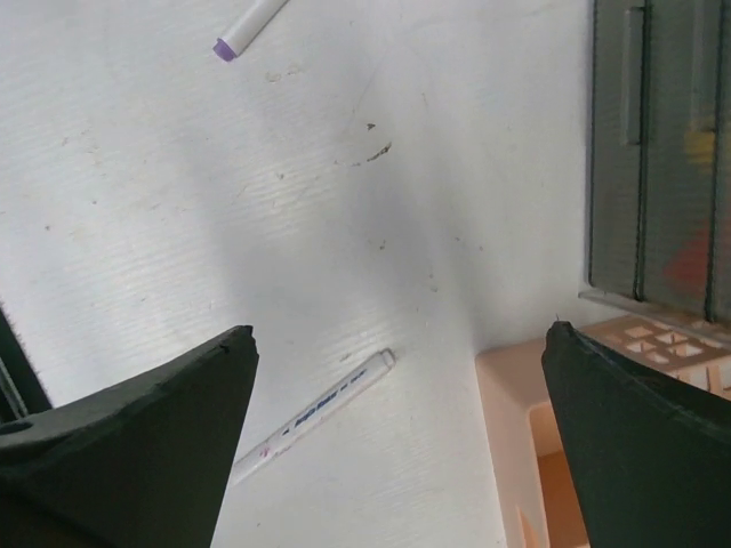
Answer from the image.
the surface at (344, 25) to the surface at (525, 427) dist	242 millimeters
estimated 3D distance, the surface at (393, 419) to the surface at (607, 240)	174 millimeters
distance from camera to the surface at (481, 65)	295 millimeters
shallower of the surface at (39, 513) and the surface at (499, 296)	the surface at (39, 513)
